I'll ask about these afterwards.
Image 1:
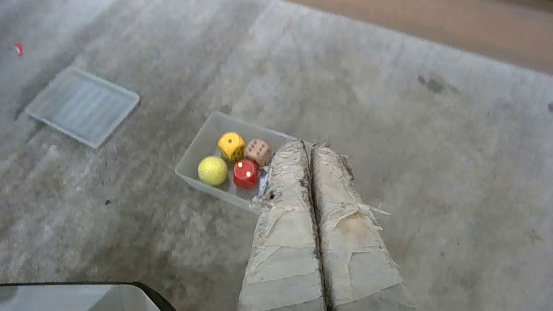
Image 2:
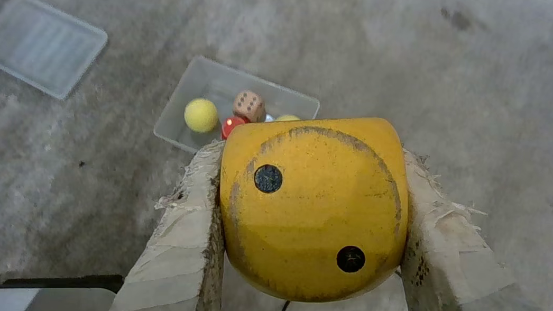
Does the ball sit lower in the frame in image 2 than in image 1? no
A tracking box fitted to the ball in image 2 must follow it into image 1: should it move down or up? down
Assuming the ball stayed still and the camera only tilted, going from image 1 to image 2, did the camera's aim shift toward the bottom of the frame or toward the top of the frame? toward the bottom of the frame
